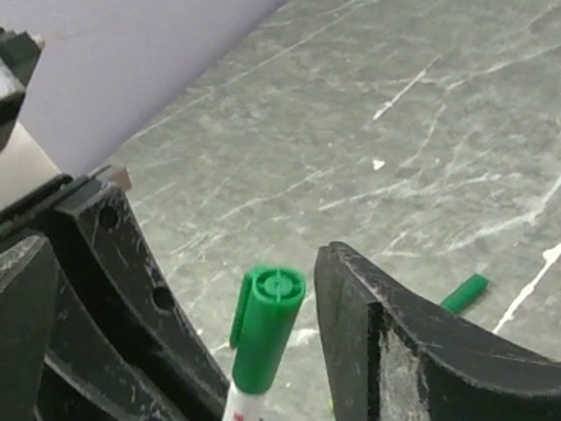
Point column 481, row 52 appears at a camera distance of 673 mm.
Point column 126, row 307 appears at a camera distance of 206 mm.
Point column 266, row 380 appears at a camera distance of 167 mm.
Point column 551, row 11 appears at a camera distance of 677 mm.
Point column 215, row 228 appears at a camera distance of 641 mm.
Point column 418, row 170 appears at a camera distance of 596 mm.
